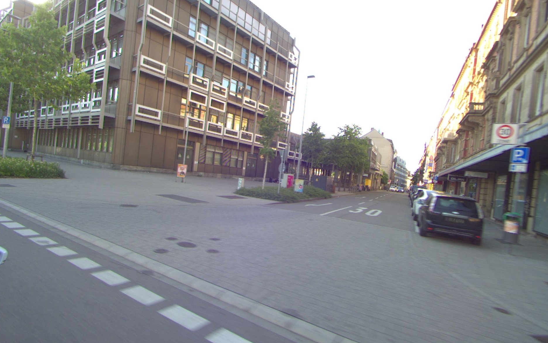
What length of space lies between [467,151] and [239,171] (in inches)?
975

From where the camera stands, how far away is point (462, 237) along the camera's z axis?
9331 mm

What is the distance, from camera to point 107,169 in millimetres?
25296

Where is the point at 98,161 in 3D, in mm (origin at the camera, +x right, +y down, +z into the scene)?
(-15969, -836, 26293)

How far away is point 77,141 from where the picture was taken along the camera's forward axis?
30.3 meters

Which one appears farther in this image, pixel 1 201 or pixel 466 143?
pixel 466 143

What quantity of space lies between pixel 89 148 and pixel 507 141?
31.4 meters

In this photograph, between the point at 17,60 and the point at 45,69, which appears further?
the point at 45,69

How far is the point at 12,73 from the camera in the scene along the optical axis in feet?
44.6

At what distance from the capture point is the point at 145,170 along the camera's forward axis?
2659 cm

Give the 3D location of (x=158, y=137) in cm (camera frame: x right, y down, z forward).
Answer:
(-1091, -303, 2729)

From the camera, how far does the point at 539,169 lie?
12008 mm

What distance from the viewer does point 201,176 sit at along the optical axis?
31299mm

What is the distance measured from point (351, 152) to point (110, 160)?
2825 centimetres

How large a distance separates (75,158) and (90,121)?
22.4 ft

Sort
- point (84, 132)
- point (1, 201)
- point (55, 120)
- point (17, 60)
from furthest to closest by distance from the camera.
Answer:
point (55, 120) → point (84, 132) → point (17, 60) → point (1, 201)

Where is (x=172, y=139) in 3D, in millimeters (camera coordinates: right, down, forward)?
(-9990, -3035, 28489)

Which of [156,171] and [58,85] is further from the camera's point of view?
[156,171]

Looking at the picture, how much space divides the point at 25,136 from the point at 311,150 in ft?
142

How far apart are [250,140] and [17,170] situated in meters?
25.6

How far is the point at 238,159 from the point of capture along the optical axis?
118 feet

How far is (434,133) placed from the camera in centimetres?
7451

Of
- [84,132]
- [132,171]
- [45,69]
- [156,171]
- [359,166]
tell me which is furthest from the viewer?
[359,166]
